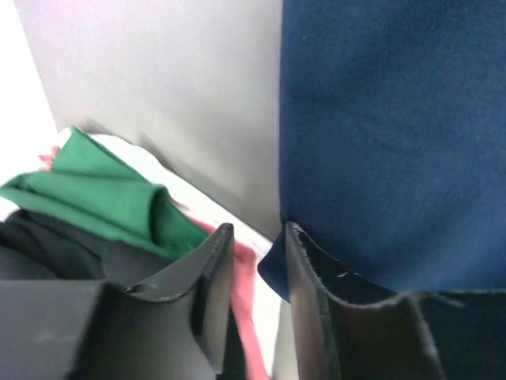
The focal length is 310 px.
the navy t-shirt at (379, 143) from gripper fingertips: 2.9 in
